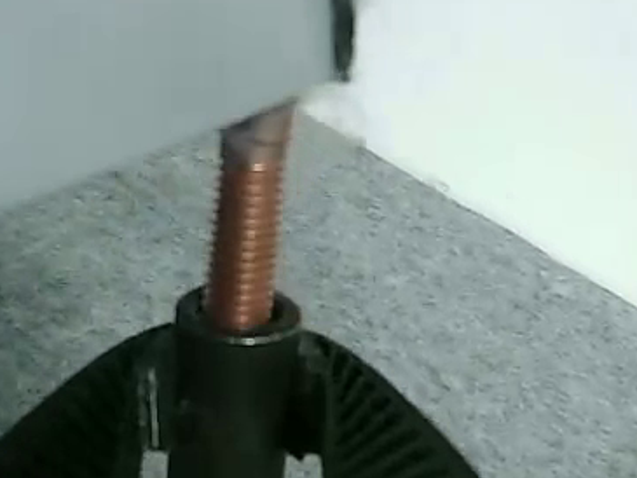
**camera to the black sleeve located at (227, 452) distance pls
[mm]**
115mm

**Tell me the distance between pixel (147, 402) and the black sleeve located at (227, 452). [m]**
0.014m

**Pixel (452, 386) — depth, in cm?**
36.9cm

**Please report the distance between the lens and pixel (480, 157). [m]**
0.507m

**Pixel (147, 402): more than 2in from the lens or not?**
yes

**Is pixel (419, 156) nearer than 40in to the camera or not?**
yes

